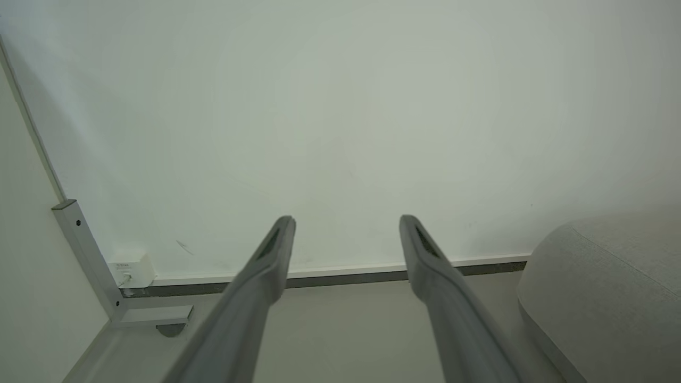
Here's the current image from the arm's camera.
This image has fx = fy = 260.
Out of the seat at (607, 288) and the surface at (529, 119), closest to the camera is the seat at (607, 288).
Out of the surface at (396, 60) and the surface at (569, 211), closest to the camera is the surface at (396, 60).
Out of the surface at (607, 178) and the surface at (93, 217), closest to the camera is the surface at (93, 217).
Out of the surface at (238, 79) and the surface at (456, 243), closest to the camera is the surface at (238, 79).
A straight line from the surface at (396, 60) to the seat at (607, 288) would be twenty-three inches long.
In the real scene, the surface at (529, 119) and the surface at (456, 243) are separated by fifteen inches, point to point.
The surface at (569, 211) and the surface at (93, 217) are fifty-four inches apart.
